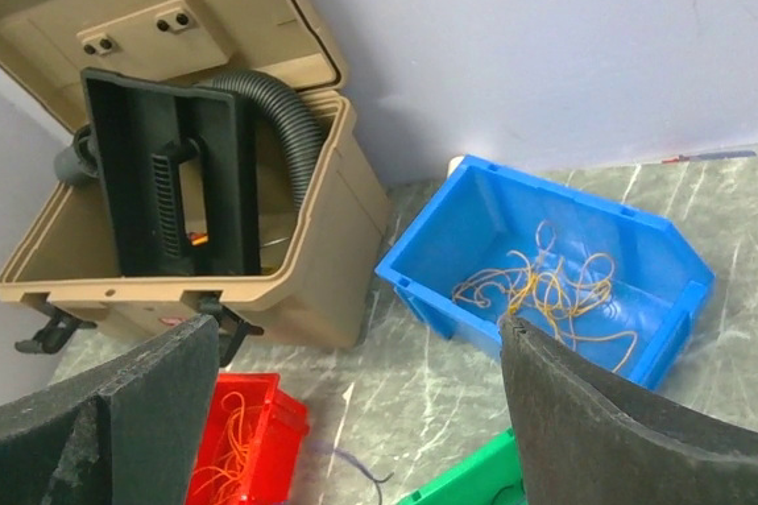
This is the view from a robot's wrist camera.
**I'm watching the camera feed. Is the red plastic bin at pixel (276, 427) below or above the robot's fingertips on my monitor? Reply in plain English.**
In the image, the red plastic bin at pixel (276, 427) is below the robot's fingertips.

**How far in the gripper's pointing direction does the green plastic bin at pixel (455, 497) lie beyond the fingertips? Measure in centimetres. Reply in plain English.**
To be level with the green plastic bin at pixel (455, 497), the gripper must still advance 6.3 centimetres.

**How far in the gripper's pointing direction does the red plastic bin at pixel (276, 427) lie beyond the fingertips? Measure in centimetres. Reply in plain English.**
To be level with the red plastic bin at pixel (276, 427), the gripper must still advance 14.7 centimetres.

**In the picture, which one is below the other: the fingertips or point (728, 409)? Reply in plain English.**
Point (728, 409) appears below the fingertips in the picture.

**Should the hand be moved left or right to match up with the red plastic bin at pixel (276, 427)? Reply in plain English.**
To center on the red plastic bin at pixel (276, 427), the arm must translate left.

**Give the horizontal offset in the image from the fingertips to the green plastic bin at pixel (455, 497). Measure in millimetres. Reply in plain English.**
To be in line with the green plastic bin at pixel (455, 497), the fingertips should slide 67 millimetres right.

